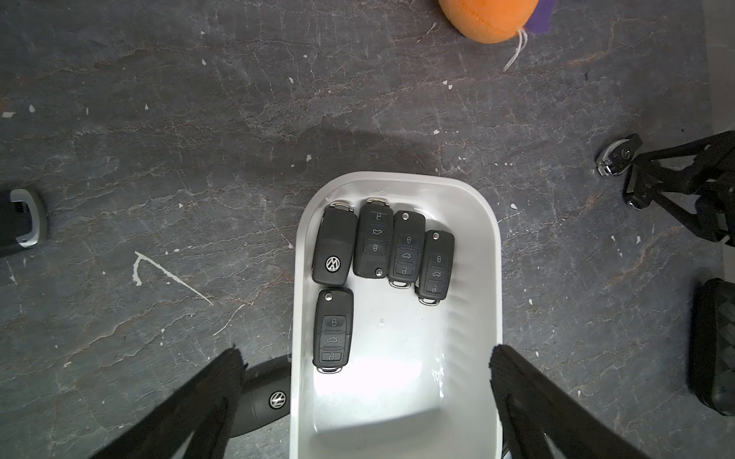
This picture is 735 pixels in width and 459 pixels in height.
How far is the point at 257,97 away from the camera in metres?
0.230

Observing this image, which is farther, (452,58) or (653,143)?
(653,143)

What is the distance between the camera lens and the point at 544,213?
307 mm

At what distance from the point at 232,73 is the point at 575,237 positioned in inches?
16.23

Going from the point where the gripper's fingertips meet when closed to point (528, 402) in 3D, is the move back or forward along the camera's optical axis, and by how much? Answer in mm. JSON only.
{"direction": "back", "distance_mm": 20}

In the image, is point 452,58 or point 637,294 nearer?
point 452,58

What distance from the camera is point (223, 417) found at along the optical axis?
84 millimetres

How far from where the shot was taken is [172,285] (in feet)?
0.684

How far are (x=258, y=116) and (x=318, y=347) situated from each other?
0.643ft

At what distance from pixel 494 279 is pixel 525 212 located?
13.1cm

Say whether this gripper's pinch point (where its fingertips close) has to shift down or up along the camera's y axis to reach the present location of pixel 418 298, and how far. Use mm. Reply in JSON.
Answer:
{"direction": "down", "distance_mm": 22}

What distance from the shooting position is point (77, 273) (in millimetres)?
194

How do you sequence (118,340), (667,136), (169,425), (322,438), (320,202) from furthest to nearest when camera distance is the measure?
(667,136)
(322,438)
(118,340)
(320,202)
(169,425)

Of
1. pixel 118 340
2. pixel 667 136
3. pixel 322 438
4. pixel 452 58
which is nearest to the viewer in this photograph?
pixel 118 340

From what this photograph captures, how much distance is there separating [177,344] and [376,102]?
266mm

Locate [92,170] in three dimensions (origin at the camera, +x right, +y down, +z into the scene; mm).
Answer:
(-212, -35, 198)

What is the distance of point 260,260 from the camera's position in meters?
0.226

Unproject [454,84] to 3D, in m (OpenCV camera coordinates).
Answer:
(0.096, -0.139, 0.281)

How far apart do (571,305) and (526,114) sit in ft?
0.730

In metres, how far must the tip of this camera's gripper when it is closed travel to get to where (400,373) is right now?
0.179

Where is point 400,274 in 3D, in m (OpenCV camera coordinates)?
(0.031, 0.048, 0.238)

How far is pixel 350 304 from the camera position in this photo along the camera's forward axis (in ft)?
0.736

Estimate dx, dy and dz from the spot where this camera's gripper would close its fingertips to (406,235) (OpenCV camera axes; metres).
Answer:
(0.037, -0.037, 0.144)

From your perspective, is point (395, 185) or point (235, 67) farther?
point (235, 67)

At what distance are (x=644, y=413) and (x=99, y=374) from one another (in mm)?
592

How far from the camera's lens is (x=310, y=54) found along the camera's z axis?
24.3cm

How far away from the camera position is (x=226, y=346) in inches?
8.52
